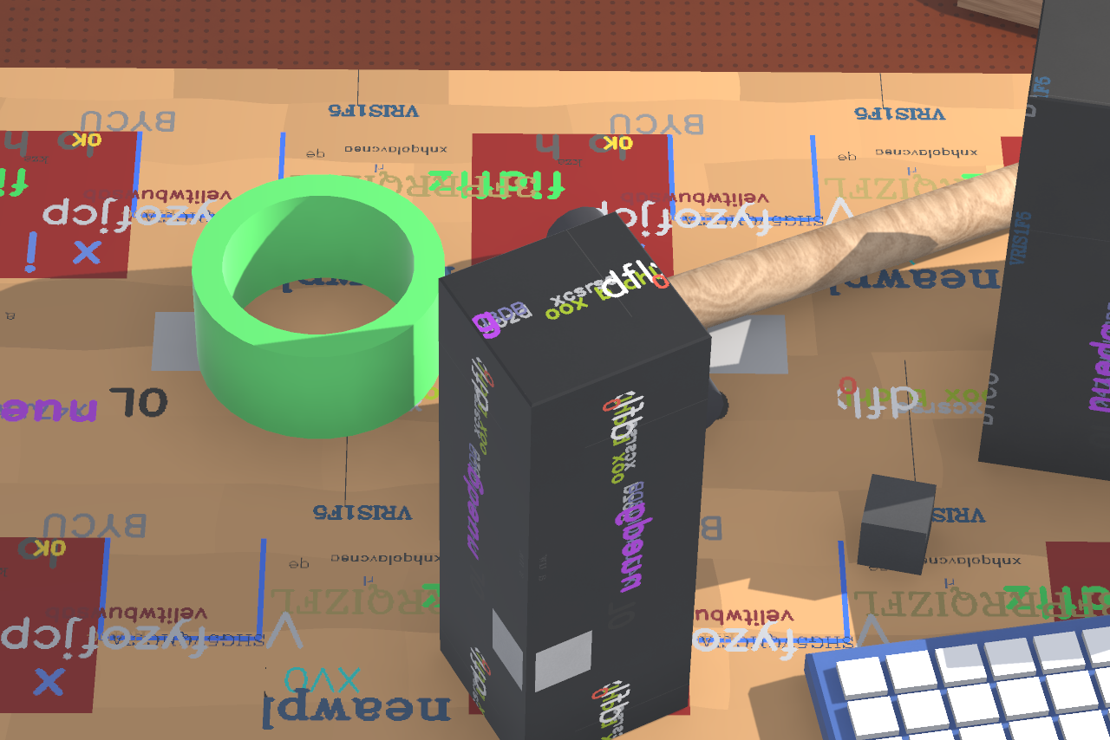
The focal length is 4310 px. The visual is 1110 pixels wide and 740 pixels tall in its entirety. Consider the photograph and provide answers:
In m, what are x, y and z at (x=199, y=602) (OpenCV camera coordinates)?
(-0.136, 0.089, 1.650)

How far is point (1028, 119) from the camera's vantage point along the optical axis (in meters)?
1.564

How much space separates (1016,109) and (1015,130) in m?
0.013

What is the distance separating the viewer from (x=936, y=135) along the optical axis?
182.8 centimetres

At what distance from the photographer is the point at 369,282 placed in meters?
1.761

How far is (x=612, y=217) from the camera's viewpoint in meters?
1.504

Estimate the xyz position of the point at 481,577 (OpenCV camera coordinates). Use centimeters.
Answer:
(-2.6, 7.5, 155.8)

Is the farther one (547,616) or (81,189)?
(81,189)

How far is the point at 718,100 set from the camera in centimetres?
184.1

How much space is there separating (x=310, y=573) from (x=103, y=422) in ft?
0.375

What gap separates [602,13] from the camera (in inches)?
109.55

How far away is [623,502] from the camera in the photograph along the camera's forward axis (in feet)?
4.948

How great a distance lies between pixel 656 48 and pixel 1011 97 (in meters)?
0.930

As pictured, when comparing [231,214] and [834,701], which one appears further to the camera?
[231,214]

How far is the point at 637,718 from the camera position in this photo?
5.277 ft

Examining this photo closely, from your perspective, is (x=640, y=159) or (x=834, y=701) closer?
(x=834, y=701)
